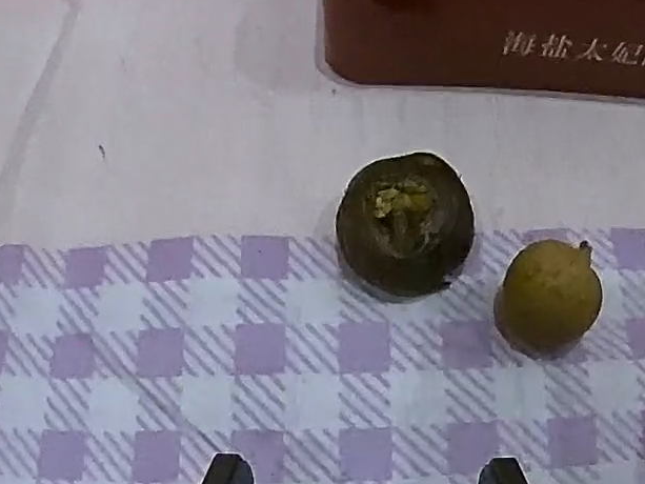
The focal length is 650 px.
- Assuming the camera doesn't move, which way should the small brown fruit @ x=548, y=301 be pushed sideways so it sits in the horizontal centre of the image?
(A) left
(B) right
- (A) left
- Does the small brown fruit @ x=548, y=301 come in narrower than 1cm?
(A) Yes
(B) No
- (B) No
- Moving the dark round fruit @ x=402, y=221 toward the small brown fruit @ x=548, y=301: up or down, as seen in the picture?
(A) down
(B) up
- (A) down
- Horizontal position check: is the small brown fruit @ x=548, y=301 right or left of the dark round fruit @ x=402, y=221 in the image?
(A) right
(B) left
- (A) right
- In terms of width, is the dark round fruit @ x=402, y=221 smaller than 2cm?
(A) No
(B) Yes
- (A) No
